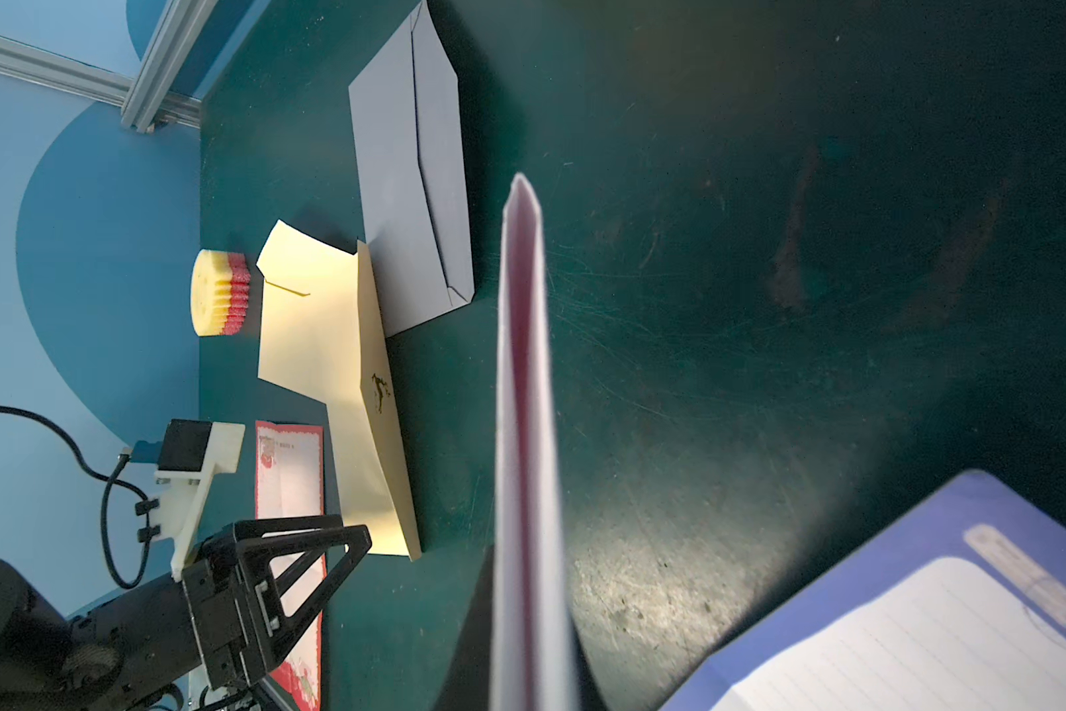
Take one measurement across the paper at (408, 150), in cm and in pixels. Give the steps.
Actual size ≈ 21.2 cm
Edges: (397, 29), (425, 321)
Size in pixels = √((425 - 397)² + (321 - 29)²) = 293 px
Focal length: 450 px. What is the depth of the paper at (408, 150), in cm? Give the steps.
Depth = focal length × actual size / size in pixels = 450 × 21.2 / 293 = 32.6 cm
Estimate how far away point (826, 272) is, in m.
0.16
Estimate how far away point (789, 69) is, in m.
0.17
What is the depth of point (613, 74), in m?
0.22
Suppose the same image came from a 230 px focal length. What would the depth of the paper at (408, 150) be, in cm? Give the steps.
Depth = focal length × actual size / size in pixels = 230 × 21.2 / 293 = 16.6 cm
